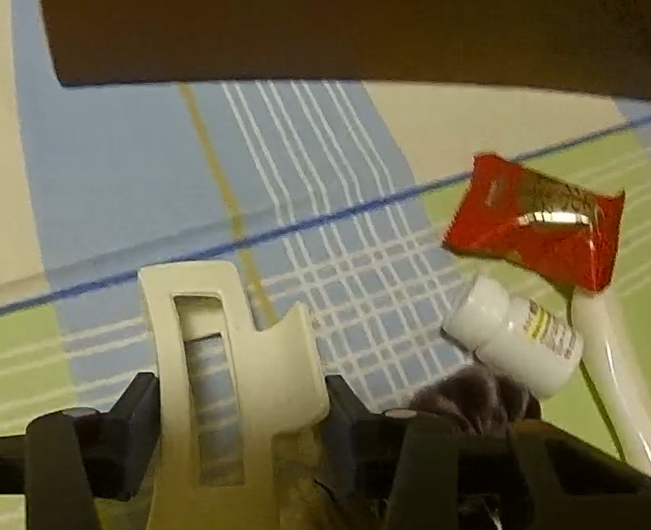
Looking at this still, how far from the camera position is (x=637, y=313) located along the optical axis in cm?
24.4

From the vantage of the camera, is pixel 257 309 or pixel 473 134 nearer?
pixel 257 309

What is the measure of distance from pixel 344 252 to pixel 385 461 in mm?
127

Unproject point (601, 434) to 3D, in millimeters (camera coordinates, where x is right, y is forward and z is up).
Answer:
(113, 215, -68)

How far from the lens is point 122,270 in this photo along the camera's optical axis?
0.200 meters

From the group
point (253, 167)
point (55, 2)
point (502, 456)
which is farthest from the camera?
point (253, 167)

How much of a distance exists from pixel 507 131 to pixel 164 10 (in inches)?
6.53

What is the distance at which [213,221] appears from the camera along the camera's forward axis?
0.217m

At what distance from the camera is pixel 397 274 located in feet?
0.738

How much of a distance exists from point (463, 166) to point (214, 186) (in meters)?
0.110

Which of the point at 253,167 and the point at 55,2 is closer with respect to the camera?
the point at 55,2

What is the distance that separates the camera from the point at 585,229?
22.0cm

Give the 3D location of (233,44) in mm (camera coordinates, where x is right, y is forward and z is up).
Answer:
(-35, 225, 88)

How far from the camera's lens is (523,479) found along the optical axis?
0.262 feet

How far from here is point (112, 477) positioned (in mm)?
96

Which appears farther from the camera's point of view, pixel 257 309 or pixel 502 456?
pixel 257 309

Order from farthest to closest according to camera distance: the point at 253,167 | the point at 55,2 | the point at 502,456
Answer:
the point at 253,167 → the point at 55,2 → the point at 502,456

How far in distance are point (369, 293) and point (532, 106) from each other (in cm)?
14.4

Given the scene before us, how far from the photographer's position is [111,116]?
22.6cm

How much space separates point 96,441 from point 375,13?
0.190 metres

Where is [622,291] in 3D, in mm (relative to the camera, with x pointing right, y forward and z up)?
(136, 246, -13)

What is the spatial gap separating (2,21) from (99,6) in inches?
3.38

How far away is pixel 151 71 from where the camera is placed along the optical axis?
9.03 inches
